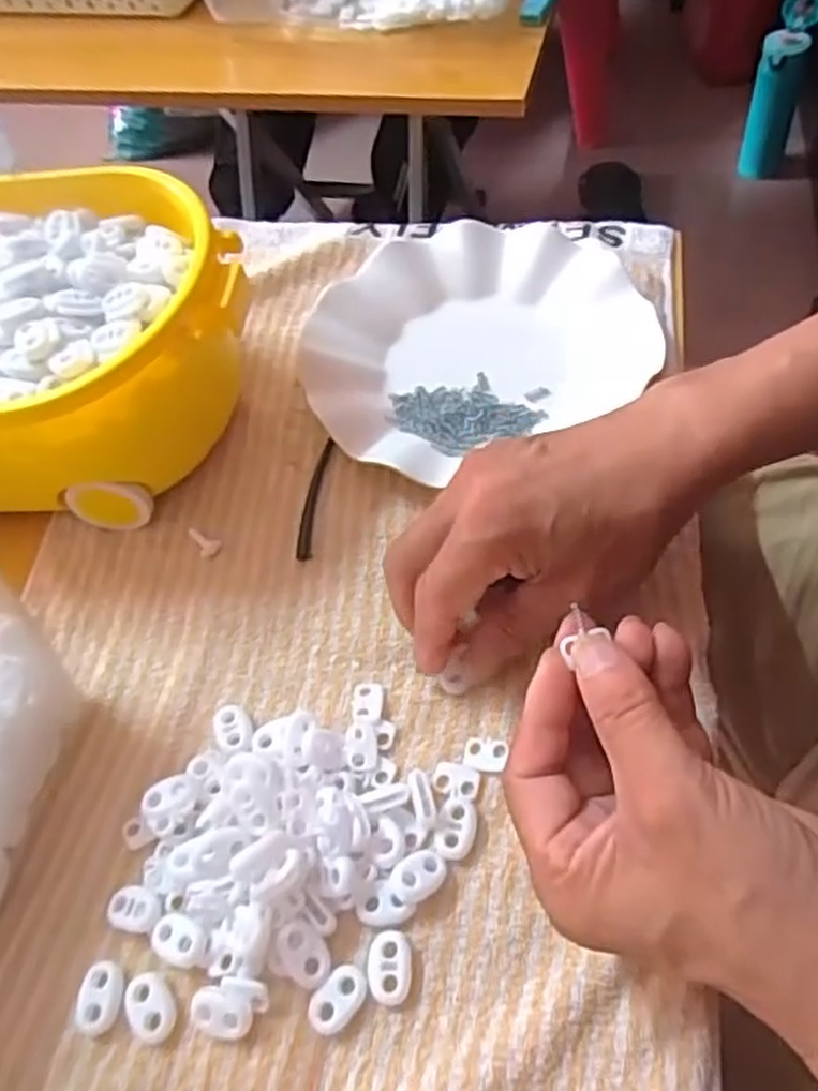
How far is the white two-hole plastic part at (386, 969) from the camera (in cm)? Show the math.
Opposite edges: (388, 930), (388, 1007)
True size ≈ 2.7 cm
Size in the image = 1007 - 930 = 77 px
Focal length ≈ 820 px
Distance from the camera = focal length × true size / size in the image = 820 × 2.7 / 77 = 28.8 cm
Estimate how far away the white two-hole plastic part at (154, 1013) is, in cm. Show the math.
Opposite edges: (151, 971), (151, 1046)
True size ≈ 2.6 cm
Size in the image = 1046 - 971 = 75 px
Distance from the camera = focal length × true size / size in the image = 820 × 2.6 / 75 = 28.4 cm
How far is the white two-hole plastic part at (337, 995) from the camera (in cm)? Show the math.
Opposite edges: (363, 972), (312, 1028)
True size ≈ 2.6 cm
Size in the image = √((363 - 312)² + (1028 - 972)²) = 76 px
Distance from the camera = focal length × true size / size in the image = 820 × 2.6 / 76 = 28.1 cm
